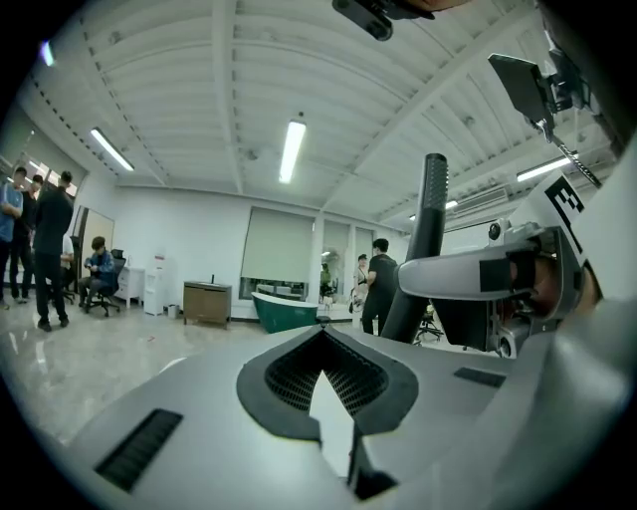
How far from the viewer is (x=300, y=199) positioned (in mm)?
3313

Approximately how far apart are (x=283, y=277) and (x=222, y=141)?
9.175ft

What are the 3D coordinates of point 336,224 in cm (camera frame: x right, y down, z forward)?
(41.7, -75.7, 384.8)

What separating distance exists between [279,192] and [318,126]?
187.7 cm

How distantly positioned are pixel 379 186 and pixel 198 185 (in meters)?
3.761

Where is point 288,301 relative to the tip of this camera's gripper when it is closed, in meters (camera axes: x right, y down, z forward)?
(-0.625, 0.847, 2.593)

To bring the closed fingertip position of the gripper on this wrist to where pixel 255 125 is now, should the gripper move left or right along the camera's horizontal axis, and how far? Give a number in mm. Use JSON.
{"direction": "left", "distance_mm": 849}

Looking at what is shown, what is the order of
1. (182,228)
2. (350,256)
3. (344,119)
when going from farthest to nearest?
1. (350,256)
2. (182,228)
3. (344,119)

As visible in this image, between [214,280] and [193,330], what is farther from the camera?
[214,280]

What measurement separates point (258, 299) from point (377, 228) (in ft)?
11.928

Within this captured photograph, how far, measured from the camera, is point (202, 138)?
154.6 centimetres

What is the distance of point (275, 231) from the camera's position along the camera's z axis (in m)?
3.319

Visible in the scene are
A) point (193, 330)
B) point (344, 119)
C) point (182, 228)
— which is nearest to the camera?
point (344, 119)

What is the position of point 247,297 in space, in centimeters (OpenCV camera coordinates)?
(-158.8, 94.7, 297.0)

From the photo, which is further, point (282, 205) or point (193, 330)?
point (282, 205)

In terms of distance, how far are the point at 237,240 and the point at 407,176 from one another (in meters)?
3.558

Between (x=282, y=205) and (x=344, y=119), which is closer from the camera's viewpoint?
(x=344, y=119)

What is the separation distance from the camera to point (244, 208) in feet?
10.088

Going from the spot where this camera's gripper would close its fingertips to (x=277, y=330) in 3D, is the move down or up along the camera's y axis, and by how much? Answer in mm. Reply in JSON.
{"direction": "down", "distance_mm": 1286}

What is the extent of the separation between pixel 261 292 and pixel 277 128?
2.998m

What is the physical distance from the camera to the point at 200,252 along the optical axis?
261.1 centimetres

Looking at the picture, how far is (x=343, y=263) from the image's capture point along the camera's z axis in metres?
3.805

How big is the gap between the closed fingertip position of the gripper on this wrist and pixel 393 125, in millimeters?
2089

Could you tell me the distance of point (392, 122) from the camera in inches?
50.93

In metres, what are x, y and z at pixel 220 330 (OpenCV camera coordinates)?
(-1.715, 1.312, 2.109)

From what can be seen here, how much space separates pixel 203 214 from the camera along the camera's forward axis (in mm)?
2690

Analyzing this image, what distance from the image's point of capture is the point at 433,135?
1352 mm
